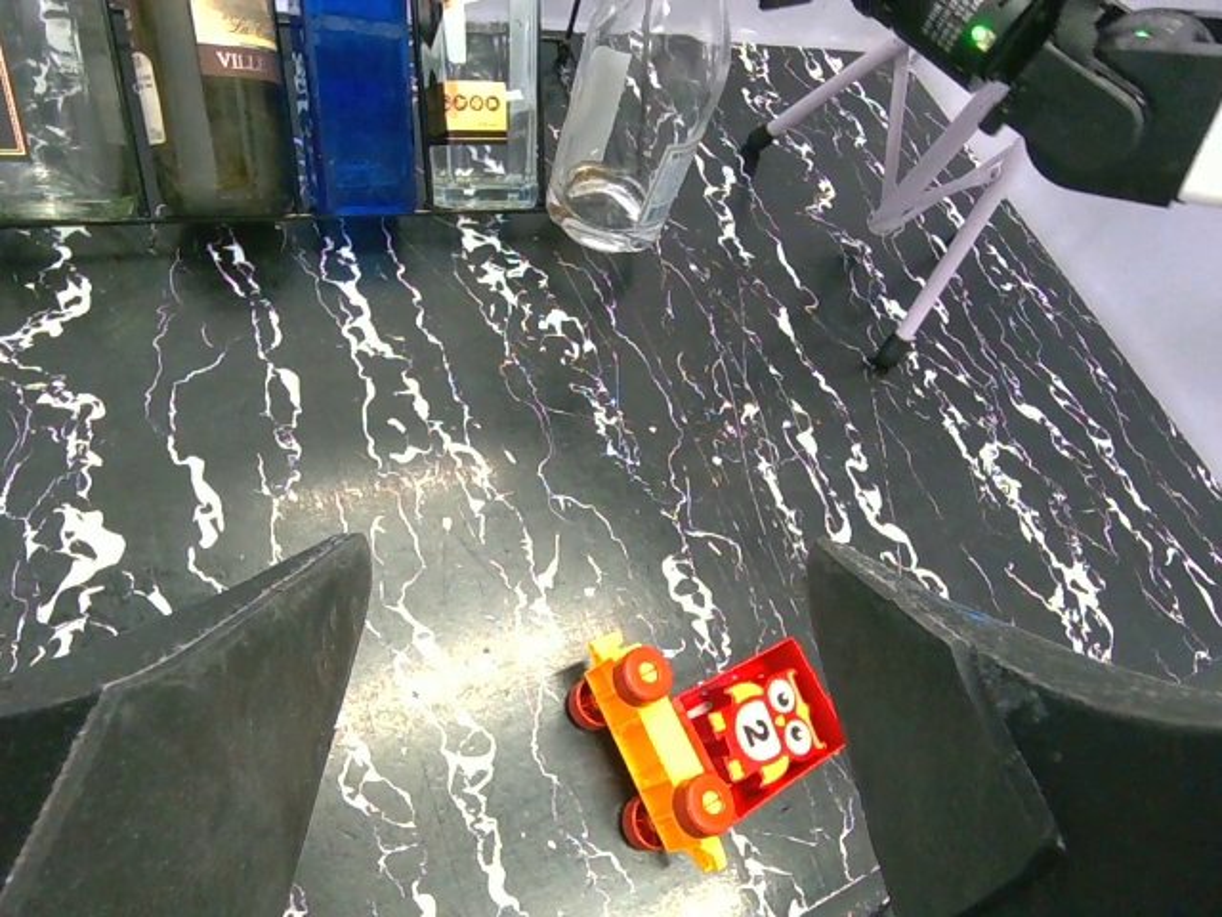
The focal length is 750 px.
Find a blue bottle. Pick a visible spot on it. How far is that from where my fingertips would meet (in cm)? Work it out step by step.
Where the fingertips would meet: at (587, 556), depth ≈ 14.9 cm
Blue bottle: at (358, 52), depth ≈ 42.9 cm
Ahead = object depth - fingertip depth = 42.9 - 14.9 = 28.0 cm
Right of the fingertips ≈ -13.7 cm
Down from the fingertips ≈ -25.7 cm
Straight-line distance = √(ahead² + right² + down²) = √(28.0² + (-13.7)² + (-25.7)²) = 40.4 cm
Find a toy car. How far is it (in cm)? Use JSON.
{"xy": [711, 753], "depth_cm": 39.1}
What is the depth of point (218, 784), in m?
0.091
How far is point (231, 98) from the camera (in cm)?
40.3
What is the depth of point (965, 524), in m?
0.553
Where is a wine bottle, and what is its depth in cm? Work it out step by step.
Pixel: (218, 125)
Opposite edges: (146, 116), (282, 97)
Span in the image = √((282 - 146)² + (116 - 97)²) = 137 px
True span ≈ 7.1 cm
Distance from the camera = focal length × true span / span in the image = 750 × 7.1 / 137 = 38.9 cm
